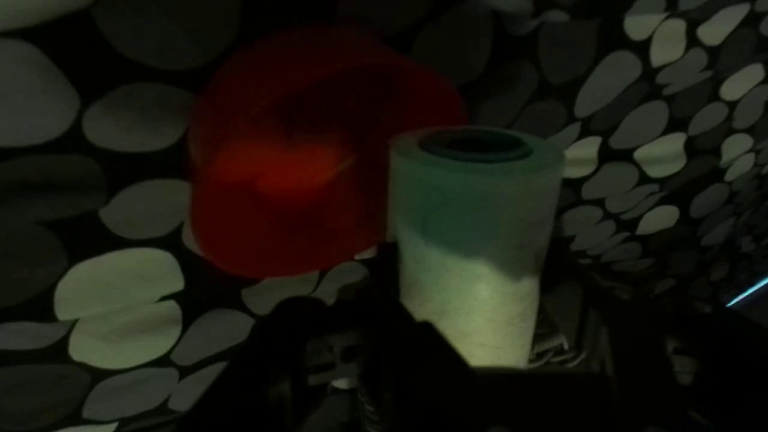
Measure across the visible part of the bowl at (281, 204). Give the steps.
Physical size ~ 11.5 cm
Edge pixels: (221, 268), (379, 42)
Size in the image = sqrt((379 - 221)**2 + (268 - 42)**2) = 276 px
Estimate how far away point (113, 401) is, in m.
0.299
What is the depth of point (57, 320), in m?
0.226
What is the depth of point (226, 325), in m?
0.293
